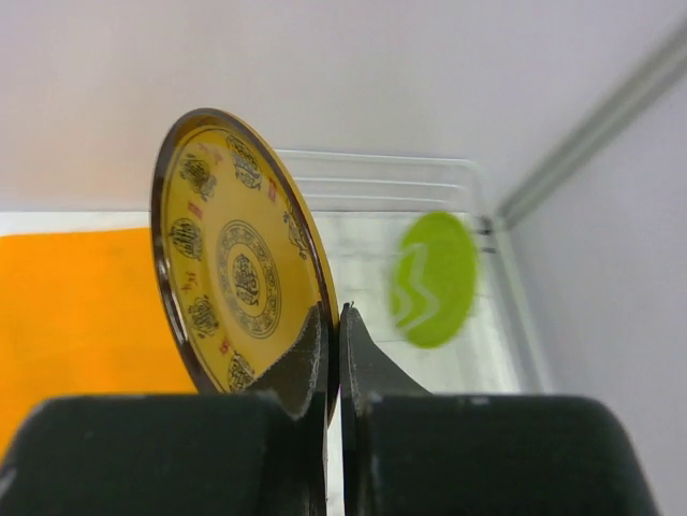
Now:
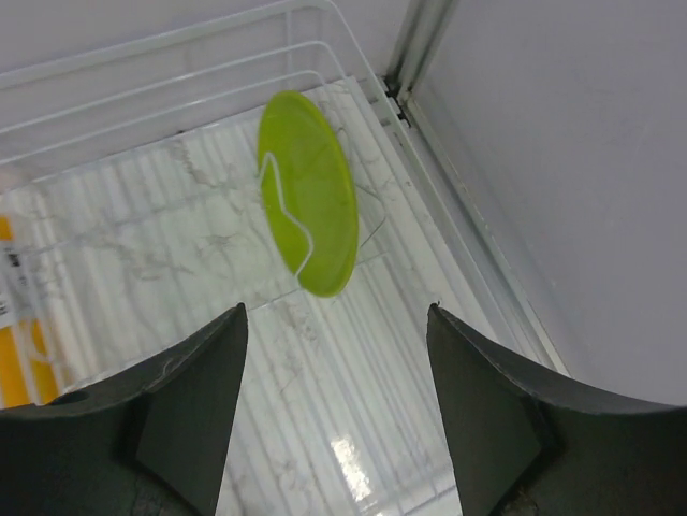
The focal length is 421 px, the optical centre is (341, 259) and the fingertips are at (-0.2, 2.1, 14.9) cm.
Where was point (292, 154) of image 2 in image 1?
[436, 248]
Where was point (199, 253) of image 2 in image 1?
[344, 293]
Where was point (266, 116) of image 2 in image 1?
[422, 221]
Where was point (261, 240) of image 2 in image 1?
[382, 298]
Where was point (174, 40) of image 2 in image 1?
[376, 160]
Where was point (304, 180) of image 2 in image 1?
[438, 267]
